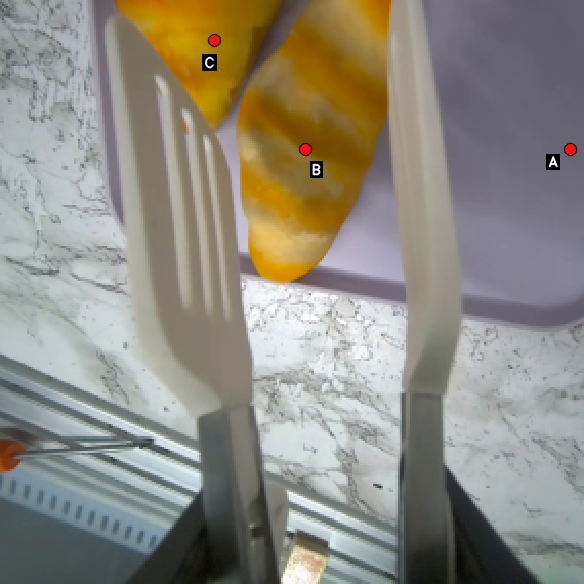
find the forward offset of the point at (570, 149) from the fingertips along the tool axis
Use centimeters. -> The remaining forward travel before the fingers are even with the point at (570, 149) is 10.7 centimeters.
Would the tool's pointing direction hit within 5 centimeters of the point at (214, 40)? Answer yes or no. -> no
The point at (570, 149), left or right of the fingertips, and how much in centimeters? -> Seen from the wrist camera, the point at (570, 149) is offset from the fingertips by 11.5 centimeters right.
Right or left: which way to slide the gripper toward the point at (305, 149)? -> Measured against the claw, the point at (305, 149) lies left.
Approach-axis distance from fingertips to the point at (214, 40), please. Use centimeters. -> In the gripper's forward direction, the gap from the tips to the point at (214, 40) measures 9.1 centimeters.
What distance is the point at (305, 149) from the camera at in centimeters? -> From where the picture was taken, the point at (305, 149) is about 13.3 centimeters away.
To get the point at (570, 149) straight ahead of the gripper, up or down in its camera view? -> For the fingers to point right at the point at (570, 149), the wrist-cam view says move up.
